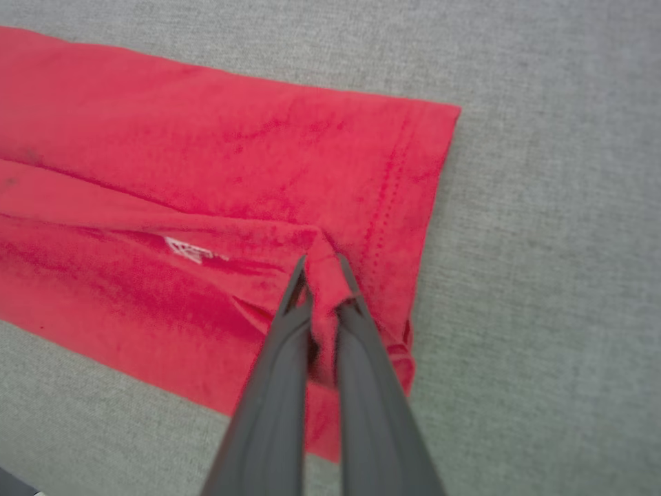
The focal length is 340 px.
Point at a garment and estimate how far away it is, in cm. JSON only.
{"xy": [116, 183], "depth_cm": 14.4}
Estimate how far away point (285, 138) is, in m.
0.13
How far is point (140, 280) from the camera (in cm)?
14.1
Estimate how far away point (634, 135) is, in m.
0.12
